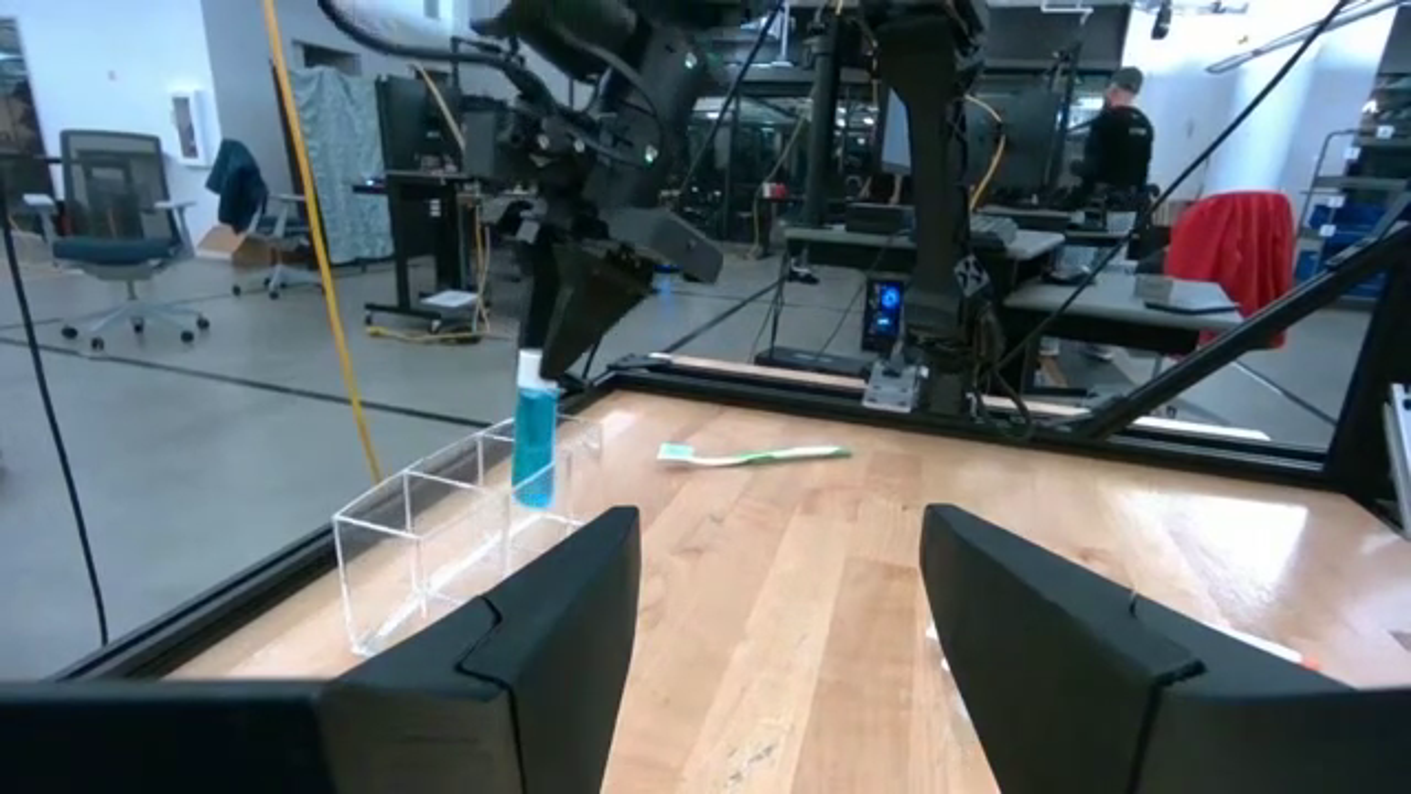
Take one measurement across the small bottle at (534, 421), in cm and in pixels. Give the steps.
Physical span ≈ 9.2 cm
Edges: (532, 506), (537, 351)
Apparent span = sqrt((537 - 532)^2 + (506 - 351)^2) = 155 px
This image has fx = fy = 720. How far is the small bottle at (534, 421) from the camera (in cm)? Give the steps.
Distance from the camera = focal length * physical span / apparent span = 720 * 9.2 / 155 = 42.7 cm
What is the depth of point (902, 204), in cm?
139.3
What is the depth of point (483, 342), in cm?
410.8
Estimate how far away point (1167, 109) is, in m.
4.249
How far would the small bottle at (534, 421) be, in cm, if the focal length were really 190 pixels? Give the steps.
Distance from the camera = focal length * physical span / apparent span = 190 * 9.2 / 155 = 11.3 cm
